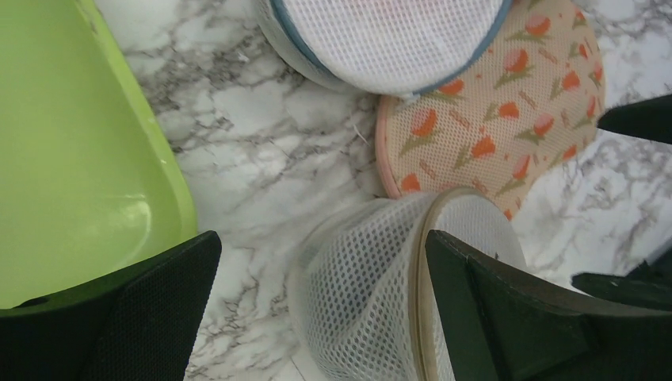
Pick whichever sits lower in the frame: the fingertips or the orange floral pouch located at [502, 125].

the fingertips

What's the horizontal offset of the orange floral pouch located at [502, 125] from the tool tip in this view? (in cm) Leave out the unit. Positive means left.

-15.6

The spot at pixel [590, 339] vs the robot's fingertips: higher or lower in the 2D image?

lower

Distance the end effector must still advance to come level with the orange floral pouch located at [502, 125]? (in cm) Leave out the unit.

16.2

